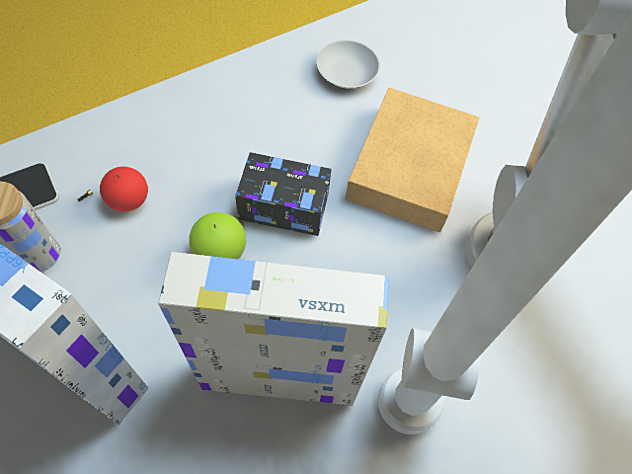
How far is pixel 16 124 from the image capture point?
2029mm

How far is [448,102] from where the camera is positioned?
1.033 metres

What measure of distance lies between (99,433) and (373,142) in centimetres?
55.6

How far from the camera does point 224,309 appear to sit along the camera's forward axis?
51.4cm

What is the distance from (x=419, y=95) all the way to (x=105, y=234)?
57.0 cm

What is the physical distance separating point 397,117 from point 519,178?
0.279m

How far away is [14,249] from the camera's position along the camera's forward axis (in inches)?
30.58

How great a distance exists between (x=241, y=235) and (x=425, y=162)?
303 mm

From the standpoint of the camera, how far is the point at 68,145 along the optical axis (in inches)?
37.50

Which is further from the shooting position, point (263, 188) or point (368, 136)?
point (368, 136)

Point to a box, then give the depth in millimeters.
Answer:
(282,194), 847 millimeters

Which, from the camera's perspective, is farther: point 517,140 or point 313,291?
point 517,140

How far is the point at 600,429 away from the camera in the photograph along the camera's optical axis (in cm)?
77.6

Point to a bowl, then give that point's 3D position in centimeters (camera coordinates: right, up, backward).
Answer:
[348,63], at (5.8, 31.0, -105.9)

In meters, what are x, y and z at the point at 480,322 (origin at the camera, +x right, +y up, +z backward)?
(0.129, -0.067, -0.459)

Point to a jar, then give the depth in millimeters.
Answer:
[15, 224], 738 millimeters

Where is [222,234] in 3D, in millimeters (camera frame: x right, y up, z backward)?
(-126, 4, -809)

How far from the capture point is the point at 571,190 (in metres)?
0.302

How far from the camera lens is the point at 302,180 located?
2.821ft
